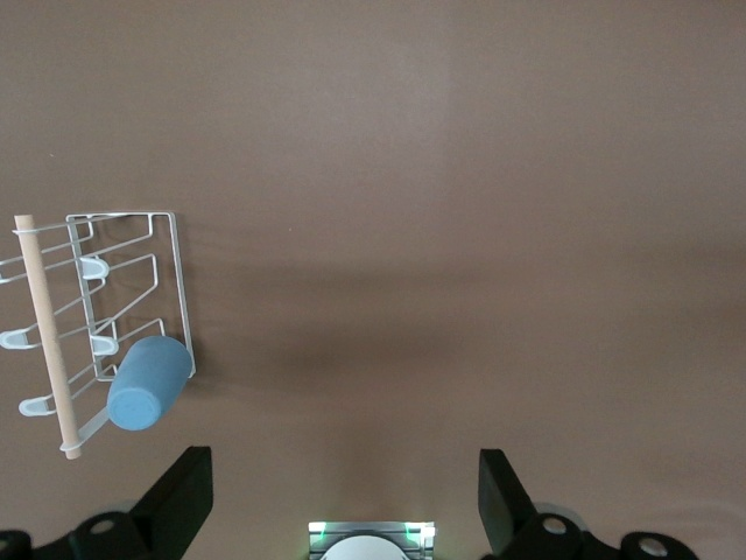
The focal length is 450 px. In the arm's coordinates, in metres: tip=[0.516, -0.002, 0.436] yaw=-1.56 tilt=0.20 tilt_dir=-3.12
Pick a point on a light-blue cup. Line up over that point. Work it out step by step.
Light-blue cup: at (154, 372)
Spot straight below the gripper: (367, 237)
Gap right in the image ≈ -0.239 m
Gap up in the image ≈ -0.124 m
Image right, in the arm's axes = (cos(yaw), sin(yaw)) = (cos(-1.56), sin(-1.56)) = (0.011, -1.000)
Image up, in the arm's axes = (-sin(yaw), cos(yaw)) = (1.000, 0.011)
Move = gap right × image right + gap up × image up = -0.239 × (0.011, -1.000) + (-0.124) × (1.000, 0.011) = (-0.127, 0.238) m
New position = tip + move = (0.516, -0.002) + (-0.127, 0.238) = (0.389, 0.236) m
Distance to move = √((-0.127)² + 0.238²) = 0.270 m
Already lined up (within 0.02 m)? 0.270 ≥ 0.02, so no
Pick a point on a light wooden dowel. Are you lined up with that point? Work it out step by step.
Light wooden dowel: at (25, 222)
Spot straight below the gripper: (367, 237)
Gap right in the image ≈ -0.305 m
Gap up in the image ≈ 0.052 m
Image right, in the arm's axes = (cos(yaw), sin(yaw)) = (cos(-1.56), sin(-1.56)) = (0.011, -1.000)
Image up, in the arm's axes = (-sin(yaw), cos(yaw)) = (1.000, 0.011)
Move = gap right × image right + gap up × image up = -0.305 × (0.011, -1.000) + 0.052 × (1.000, 0.011) = (0.049, 0.306) m
New position = tip + move = (0.516, -0.002) + (0.049, 0.306) = (0.565, 0.304) m
Distance to move = √(0.049² + 0.306²) = 0.310 m
Lined up (within 0.02 m)? 0.310 ≥ 0.02, so no
